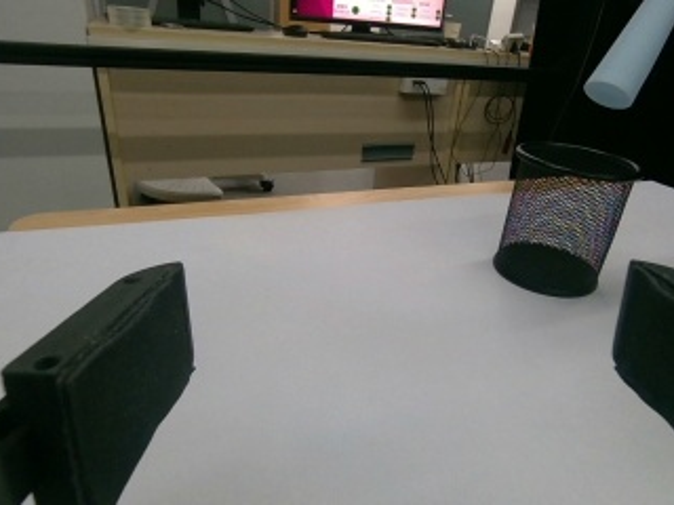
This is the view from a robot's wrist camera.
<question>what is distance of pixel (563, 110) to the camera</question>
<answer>139.2 centimeters.</answer>
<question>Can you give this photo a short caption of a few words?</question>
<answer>Robot gripper facing a pen holder</answer>
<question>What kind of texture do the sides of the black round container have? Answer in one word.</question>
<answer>Mesh</answer>
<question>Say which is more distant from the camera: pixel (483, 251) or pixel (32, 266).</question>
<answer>Pixel (483, 251) is more distant.</answer>
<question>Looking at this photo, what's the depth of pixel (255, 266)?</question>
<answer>The camera is 35.6 centimeters from pixel (255, 266).</answer>
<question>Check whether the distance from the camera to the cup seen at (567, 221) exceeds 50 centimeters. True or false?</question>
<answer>False.</answer>
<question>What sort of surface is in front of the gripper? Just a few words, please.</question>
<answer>A pale, flat tabletop</answer>
